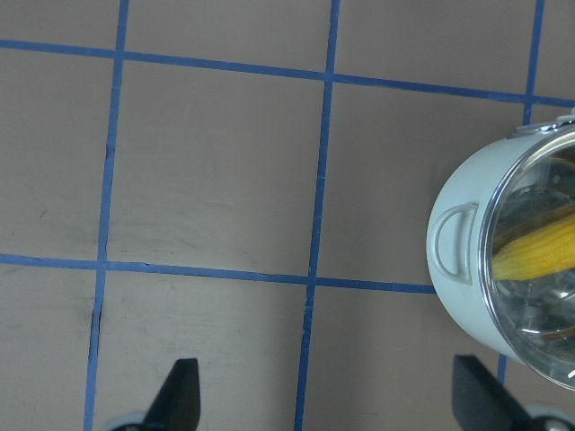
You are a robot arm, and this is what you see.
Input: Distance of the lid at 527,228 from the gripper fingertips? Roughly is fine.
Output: Around 15 inches, I'd say.
